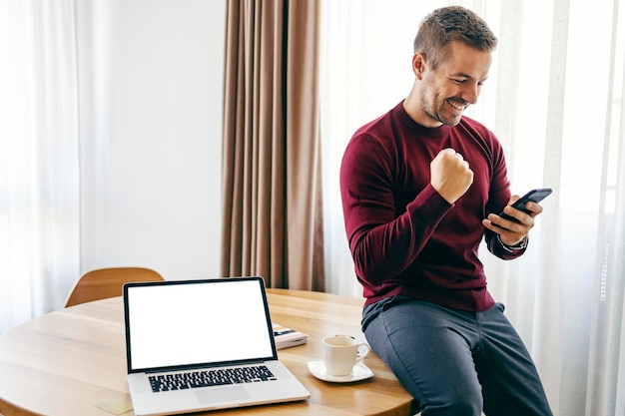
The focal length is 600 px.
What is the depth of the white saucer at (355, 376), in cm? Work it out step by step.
Edges: (308, 371), (373, 373)
True size ~ 13.5 cm
Size in pixels = sqrt((373 - 308)**2 + (373 - 371)**2) = 65 px
Distance = focal length * true size / size in pixels = 600 * 13.5 / 65 = 124.6 cm
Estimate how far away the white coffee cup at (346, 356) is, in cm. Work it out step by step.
Edges: (323, 350), (370, 350)
True size ~ 9.5 cm
Size in pixels = 370 - 323 = 47 px
Distance = focal length * true size / size in pixels = 600 * 9.5 / 47 = 121.3 cm
